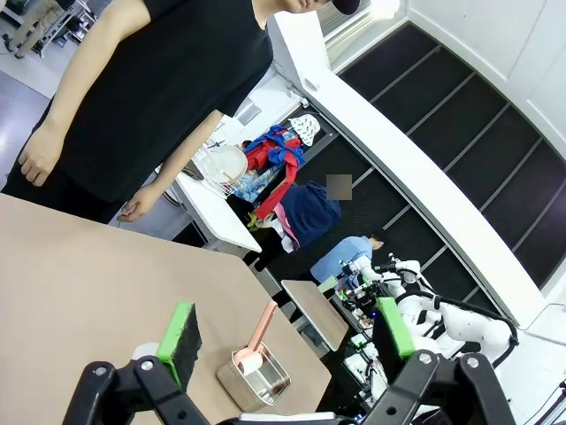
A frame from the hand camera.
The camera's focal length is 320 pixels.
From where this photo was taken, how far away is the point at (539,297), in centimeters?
~319.0 centimeters.
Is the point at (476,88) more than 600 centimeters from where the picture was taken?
No.
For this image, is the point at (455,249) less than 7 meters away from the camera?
Yes.
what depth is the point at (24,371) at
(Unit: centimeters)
~23.5 centimeters.
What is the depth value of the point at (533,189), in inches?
~137.1 inches.
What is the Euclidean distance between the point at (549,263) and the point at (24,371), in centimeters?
~495.7 centimeters.
